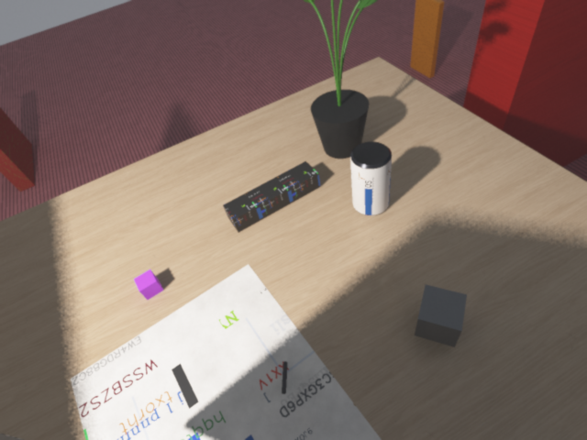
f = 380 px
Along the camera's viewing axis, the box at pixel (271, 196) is 0.703 metres out.
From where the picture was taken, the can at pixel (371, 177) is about 0.611 metres away.
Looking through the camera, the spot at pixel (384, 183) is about 0.631 metres away.
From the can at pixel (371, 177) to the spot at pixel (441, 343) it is 0.266 metres.
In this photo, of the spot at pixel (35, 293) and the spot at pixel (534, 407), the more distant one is the spot at pixel (35, 293).
